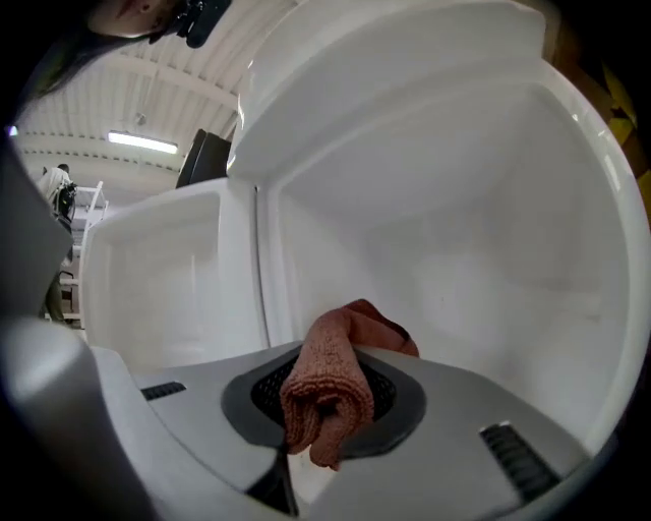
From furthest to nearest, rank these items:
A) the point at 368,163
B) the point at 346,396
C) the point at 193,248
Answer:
the point at 193,248 → the point at 368,163 → the point at 346,396

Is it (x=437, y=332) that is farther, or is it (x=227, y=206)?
(x=437, y=332)

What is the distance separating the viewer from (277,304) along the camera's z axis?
114 millimetres

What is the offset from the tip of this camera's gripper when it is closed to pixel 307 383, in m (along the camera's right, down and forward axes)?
(0.000, -0.006, -0.057)

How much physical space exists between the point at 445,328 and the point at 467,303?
45mm

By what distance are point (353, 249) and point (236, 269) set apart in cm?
14.9

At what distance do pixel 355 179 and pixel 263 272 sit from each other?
10.9 centimetres

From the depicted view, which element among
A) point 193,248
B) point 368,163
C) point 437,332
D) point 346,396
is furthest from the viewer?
point 437,332

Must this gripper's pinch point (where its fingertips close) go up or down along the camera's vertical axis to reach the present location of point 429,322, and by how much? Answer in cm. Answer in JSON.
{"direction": "down", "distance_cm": 3.4}

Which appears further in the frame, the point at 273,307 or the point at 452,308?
the point at 452,308

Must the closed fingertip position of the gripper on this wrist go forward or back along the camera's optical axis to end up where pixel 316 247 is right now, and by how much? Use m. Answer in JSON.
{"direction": "forward", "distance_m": 0.050}

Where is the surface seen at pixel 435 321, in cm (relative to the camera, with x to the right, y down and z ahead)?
(15.1, 8.5, 18.0)

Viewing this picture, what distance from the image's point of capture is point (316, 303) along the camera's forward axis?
0.466ft

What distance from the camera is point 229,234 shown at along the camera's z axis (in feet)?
0.383

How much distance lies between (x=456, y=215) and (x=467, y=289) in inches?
3.94

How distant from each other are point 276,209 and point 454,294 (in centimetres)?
23.6

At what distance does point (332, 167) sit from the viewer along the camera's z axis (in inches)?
4.33

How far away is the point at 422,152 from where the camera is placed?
0.301 feet

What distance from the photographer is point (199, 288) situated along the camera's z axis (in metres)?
0.133

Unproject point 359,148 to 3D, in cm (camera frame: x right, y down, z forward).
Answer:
(2.3, -7.9, 9.4)

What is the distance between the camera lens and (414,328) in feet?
0.639

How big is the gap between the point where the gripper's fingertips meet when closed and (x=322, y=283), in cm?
5.7

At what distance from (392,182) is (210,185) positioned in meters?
0.174

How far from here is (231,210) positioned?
12.1 centimetres

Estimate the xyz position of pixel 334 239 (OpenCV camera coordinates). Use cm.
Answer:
(0.8, -2.4, 18.2)

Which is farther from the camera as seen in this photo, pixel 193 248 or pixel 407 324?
pixel 407 324

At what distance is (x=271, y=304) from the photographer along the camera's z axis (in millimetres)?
113
